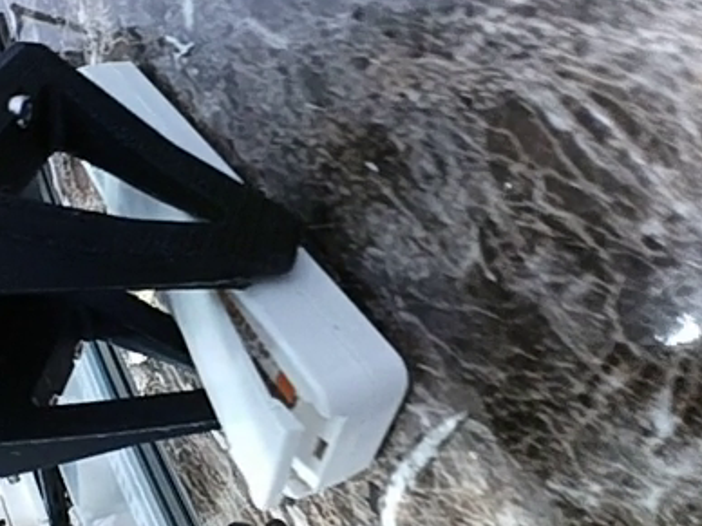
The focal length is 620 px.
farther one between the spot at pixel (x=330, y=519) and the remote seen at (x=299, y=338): The spot at pixel (x=330, y=519)
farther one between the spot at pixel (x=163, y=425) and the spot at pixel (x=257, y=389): The spot at pixel (x=163, y=425)
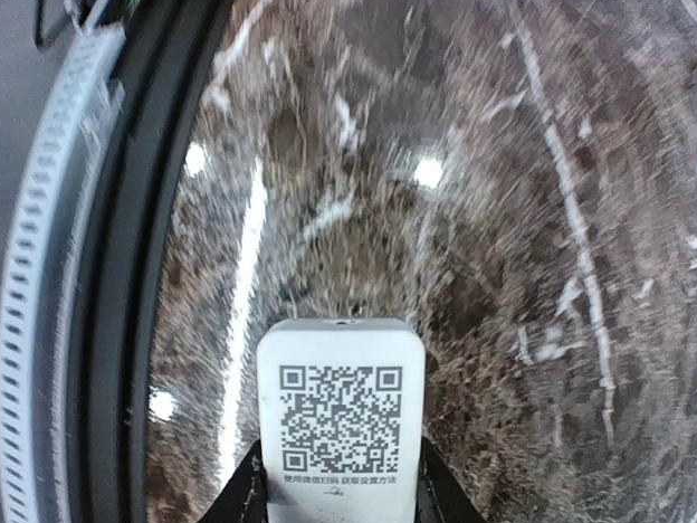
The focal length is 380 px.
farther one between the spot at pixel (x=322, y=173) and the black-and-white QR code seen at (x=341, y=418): The spot at pixel (x=322, y=173)
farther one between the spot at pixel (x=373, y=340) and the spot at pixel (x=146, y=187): The spot at pixel (x=146, y=187)
